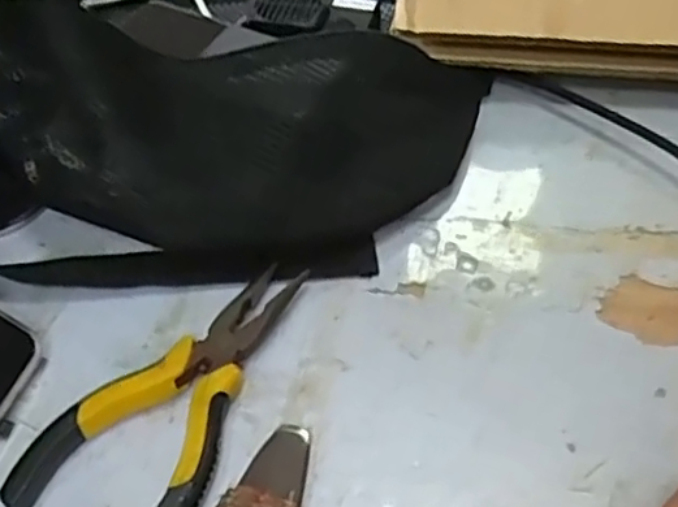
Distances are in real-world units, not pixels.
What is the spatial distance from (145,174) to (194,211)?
0.092 ft

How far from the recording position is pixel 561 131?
1.473ft

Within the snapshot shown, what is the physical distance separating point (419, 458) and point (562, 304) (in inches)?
4.15

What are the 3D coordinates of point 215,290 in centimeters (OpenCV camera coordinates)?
(-6.0, 1.8, 37.4)

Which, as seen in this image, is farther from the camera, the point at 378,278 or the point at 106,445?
the point at 378,278

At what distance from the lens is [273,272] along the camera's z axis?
1.226ft

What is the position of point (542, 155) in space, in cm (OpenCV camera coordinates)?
(11.1, -5.4, 43.4)

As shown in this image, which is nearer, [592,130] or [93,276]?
[93,276]

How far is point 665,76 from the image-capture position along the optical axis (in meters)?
0.443

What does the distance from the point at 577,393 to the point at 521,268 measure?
0.072m

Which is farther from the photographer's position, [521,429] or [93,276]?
[93,276]

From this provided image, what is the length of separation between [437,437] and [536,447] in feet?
0.131

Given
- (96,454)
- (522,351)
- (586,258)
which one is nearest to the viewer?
(96,454)

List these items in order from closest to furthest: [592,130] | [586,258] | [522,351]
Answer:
[522,351], [586,258], [592,130]

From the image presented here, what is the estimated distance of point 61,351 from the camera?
354 mm

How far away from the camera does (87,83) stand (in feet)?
1.145

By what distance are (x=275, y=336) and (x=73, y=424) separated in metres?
0.096

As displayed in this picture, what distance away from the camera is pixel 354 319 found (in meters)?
0.363

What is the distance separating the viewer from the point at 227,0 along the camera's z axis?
528mm

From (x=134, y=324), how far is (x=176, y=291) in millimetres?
25

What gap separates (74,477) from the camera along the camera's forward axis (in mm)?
312

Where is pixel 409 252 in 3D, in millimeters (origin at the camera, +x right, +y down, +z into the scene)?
(35, 0, 388)

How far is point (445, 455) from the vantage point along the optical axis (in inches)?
12.50
